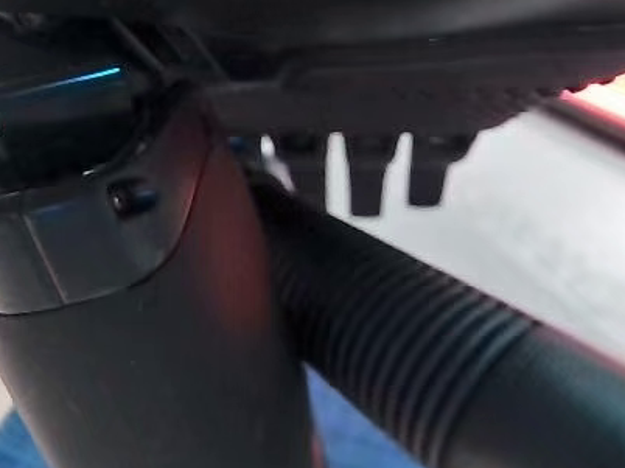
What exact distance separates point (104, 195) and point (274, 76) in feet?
0.092

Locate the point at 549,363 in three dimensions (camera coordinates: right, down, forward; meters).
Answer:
(0.032, 0.018, 0.061)

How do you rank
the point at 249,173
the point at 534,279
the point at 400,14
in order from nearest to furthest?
1. the point at 400,14
2. the point at 249,173
3. the point at 534,279

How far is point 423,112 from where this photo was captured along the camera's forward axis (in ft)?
0.252

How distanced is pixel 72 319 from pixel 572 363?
6.6cm

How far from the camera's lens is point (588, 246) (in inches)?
31.51

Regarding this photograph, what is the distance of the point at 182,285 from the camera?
6.1cm

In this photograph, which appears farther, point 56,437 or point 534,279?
point 534,279

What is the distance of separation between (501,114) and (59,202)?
6.6cm

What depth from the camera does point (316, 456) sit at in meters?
0.084

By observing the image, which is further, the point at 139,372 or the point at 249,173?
the point at 249,173

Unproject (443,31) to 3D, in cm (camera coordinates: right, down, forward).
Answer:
(1.6, -2.4, 5.9)

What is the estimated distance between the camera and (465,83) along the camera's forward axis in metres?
0.068

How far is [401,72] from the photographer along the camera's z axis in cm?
6.5

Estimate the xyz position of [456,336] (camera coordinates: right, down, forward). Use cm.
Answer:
(2.1, 1.5, 6.6)

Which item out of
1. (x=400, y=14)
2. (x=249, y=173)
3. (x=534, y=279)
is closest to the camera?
(x=400, y=14)

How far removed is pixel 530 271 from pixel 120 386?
2.921 feet

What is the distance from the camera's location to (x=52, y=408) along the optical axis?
0.211 ft

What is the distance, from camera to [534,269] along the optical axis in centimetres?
84.1

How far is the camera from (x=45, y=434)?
0.220ft

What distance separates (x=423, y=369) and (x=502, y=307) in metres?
0.017

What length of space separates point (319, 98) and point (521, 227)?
926 millimetres

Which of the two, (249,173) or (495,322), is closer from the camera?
(495,322)
